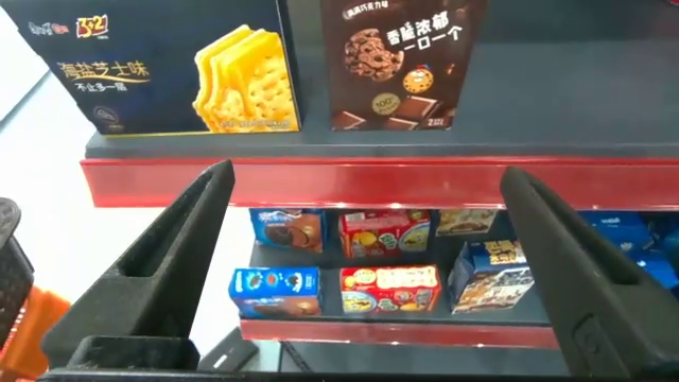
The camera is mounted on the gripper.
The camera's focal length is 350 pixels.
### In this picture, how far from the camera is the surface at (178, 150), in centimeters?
About 24.9 centimetres.

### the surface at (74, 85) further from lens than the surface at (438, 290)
No.

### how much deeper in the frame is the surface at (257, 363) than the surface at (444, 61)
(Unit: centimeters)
About 68.1 centimetres.

